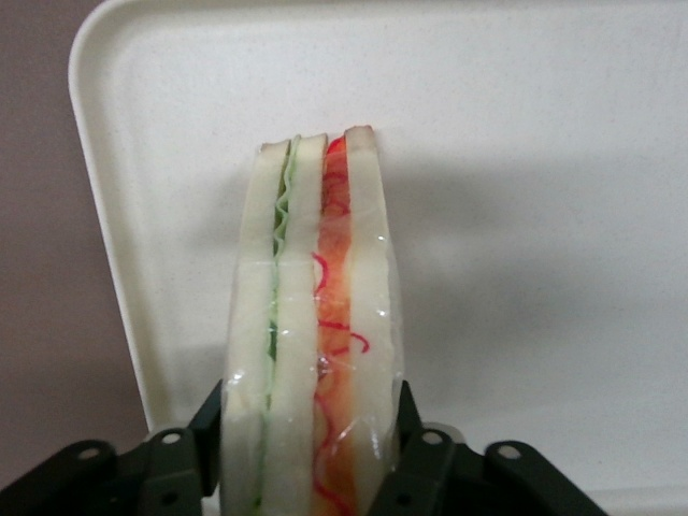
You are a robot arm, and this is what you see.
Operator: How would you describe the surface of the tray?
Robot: The tray has a pale, mostly plain surface with fine, faint speckles.
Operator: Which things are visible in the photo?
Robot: A sandwich in clear wrapping, a white tray, black gripper fingers and a brownish surface are visible.
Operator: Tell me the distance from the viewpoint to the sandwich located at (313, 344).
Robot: About 4.8 in
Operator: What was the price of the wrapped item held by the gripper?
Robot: The photo cannot show that.
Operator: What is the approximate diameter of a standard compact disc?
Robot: A standard compact disc is approximately 12 centimetres in diameter.
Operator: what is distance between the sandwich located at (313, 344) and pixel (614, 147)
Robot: About 6.0 in
